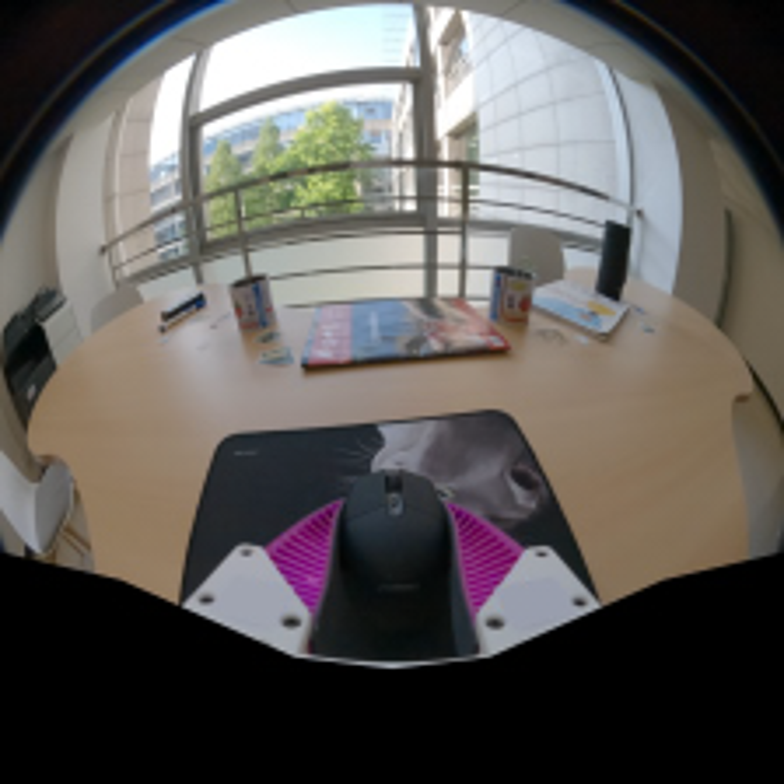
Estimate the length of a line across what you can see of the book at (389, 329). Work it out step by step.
Real span ≈ 27.4 cm
Edge pixels: (310, 336), (488, 322)
Apparent span = √((488 - 310)² + (336 - 322)²) = 179 px
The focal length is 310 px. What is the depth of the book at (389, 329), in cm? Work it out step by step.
Distance = focal length · real span / apparent span = 310 · 27.4 / 179 = 47.5 cm
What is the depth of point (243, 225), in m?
1.454
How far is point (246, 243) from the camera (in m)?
1.529
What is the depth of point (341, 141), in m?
1.262
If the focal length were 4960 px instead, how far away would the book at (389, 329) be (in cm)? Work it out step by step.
Distance = focal length · real span / apparent span = 4960 · 27.4 / 179 = 759.2 cm
